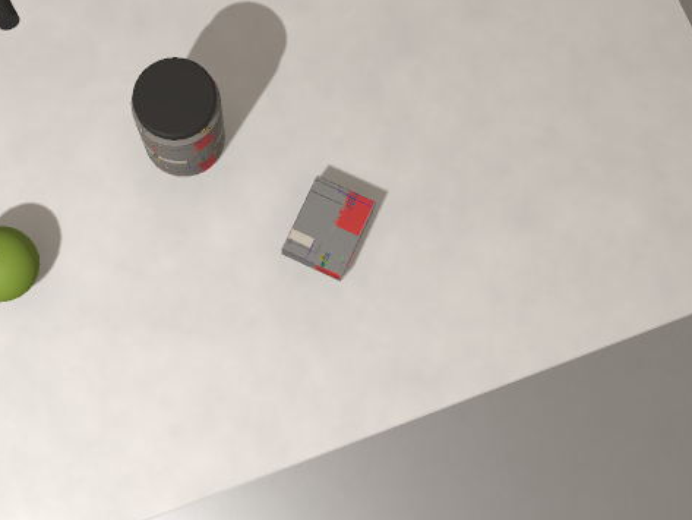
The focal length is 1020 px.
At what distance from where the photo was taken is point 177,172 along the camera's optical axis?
1.050m

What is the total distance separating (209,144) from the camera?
1.001 metres

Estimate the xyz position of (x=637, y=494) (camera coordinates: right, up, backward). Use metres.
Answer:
(0.462, -0.373, -1.685)

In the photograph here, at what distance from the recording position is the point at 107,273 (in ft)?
3.434

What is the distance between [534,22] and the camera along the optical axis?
1136 mm

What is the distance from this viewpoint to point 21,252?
0.983 meters

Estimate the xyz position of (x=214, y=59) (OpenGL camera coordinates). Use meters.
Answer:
(-0.143, 0.218, -1.100)

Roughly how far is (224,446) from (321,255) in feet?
0.702

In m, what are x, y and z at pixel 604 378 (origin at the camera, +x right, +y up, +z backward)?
(0.422, -0.193, -1.716)

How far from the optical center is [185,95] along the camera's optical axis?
0.949 meters

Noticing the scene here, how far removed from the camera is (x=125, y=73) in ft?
3.572

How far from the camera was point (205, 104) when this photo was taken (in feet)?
3.114

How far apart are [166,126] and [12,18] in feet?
0.633

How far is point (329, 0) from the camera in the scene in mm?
1123
